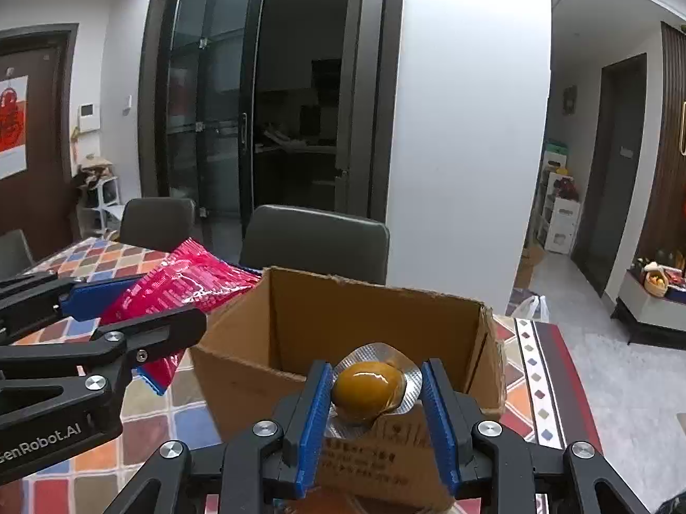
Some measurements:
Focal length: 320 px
### In the real world, how wide is the small yellow snack located at x=370, y=389? Tell me briefly.
Somewhere near 1.0 inches.

### Tell me how far into the scene the cardboard box located at x=259, y=346 sits, measured from the camera. Tell me briefly.
The depth is 12.9 inches.

### Estimate depth: the small yellow snack located at x=370, y=389. Tell me briefly.
That's 4.1 inches.

